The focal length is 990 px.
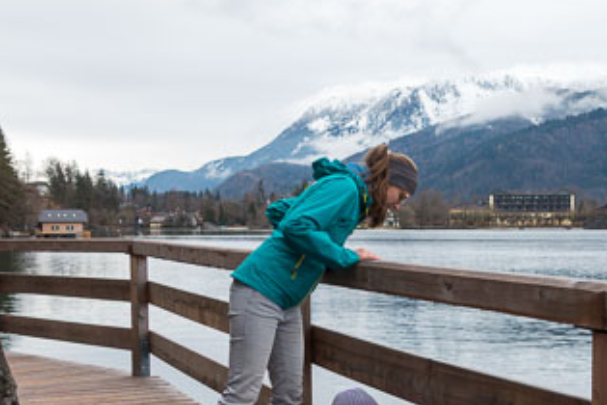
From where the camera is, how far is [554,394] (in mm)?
3096

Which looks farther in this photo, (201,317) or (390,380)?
(201,317)

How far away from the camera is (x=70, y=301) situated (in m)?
34.8

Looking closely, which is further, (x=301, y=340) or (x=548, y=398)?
(x=301, y=340)

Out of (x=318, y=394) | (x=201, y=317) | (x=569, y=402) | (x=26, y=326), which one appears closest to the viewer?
(x=569, y=402)

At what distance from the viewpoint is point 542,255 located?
55.6 meters

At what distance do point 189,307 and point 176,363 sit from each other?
34.7 inches

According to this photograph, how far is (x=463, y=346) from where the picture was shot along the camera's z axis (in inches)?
859

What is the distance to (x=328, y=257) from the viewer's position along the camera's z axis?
396 cm

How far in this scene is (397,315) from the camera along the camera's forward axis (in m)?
28.9

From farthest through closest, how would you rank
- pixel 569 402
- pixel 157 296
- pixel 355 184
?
1. pixel 157 296
2. pixel 355 184
3. pixel 569 402

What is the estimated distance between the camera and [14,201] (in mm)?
80399

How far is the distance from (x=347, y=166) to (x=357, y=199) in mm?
167

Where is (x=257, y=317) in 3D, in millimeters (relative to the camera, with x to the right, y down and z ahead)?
(-194, 485, 4169)

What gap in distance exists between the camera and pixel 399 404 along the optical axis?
1419cm

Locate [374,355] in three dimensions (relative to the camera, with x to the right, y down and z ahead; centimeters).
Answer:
(31, 68, 433)

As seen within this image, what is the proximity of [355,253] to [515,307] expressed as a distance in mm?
1124

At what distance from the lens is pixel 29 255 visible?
63.6 metres

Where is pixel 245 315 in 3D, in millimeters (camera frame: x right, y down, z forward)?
(-243, 477, 4180)

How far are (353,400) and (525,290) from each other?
4.09 ft

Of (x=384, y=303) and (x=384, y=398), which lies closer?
(x=384, y=398)

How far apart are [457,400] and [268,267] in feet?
3.28

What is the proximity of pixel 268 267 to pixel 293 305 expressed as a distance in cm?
20
